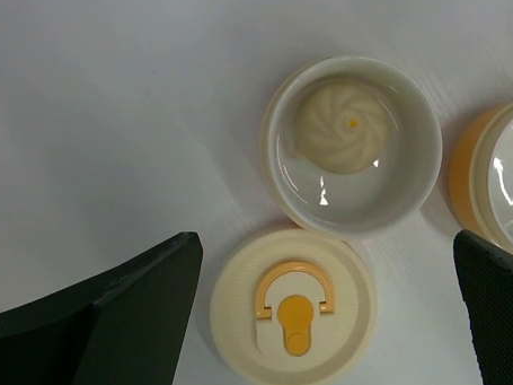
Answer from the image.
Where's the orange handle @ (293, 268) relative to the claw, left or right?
Left, I think.
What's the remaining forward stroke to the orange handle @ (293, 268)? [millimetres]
Roughly 68 millimetres.
